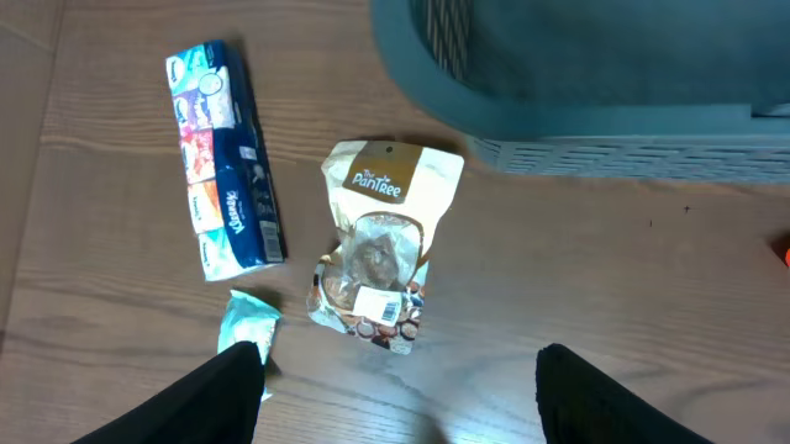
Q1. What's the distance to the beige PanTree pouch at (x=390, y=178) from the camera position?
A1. Around 410 mm

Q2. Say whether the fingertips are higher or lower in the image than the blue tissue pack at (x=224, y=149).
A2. Lower

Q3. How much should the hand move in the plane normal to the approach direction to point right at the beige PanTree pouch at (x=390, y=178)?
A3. Left 8 mm and down 68 mm

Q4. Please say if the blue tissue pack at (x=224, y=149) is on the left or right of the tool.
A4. Left

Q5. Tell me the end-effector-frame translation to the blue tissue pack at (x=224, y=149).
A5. Left 187 mm, down 47 mm and forward 349 mm

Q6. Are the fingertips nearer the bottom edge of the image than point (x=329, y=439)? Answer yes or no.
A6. No

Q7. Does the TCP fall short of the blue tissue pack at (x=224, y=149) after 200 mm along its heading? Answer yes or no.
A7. Yes

